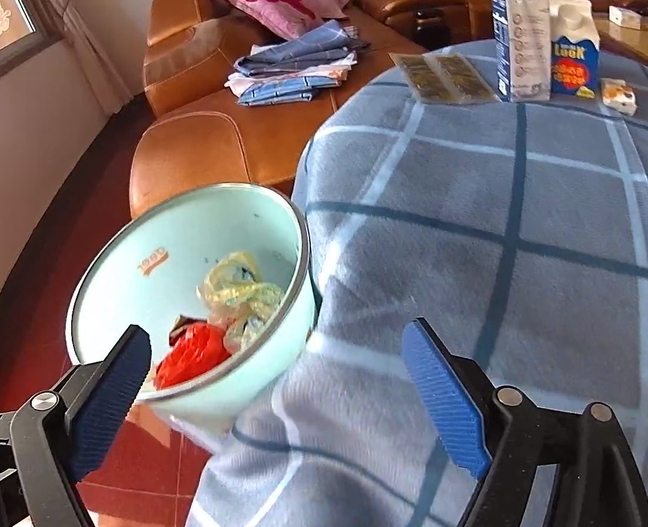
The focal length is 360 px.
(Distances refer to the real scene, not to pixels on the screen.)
How far is point (546, 10) to point (331, 341)? Round it.
Roughly 36 cm.
Estimate the distance that separates point (99, 220) and point (159, 431). Round it.
~117 cm
What's the z-distance of point (331, 341) from the camera? Round it.
About 19 cm.
Please report the distance between the lens and point (99, 220). Round it.
Around 150 cm.
Of point (289, 165) and point (546, 10), which one is farther from the camera?
I'd go with point (289, 165).
How far would I have to move to get from point (289, 165) to point (65, 310) in a straight line? Round it.
About 103 cm.
Estimate the camera's range to point (159, 431). Round it.
I'd estimate 78 cm.
